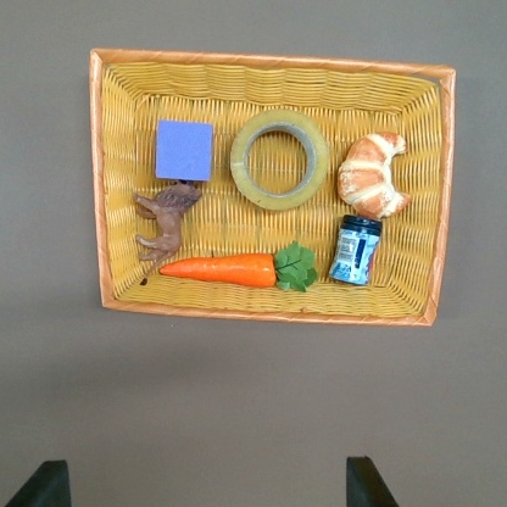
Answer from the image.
The physical width of the brown basket at x=141, y=88 comes out to 39.4 cm.
The physical width of the tape at x=274, y=121 comes out to 11.3 cm.
Along the camera's viewing axis, the tape at x=274, y=121 is 54.5 cm out.
The scene depth at the brown basket at x=141, y=88 is 54.0 cm.
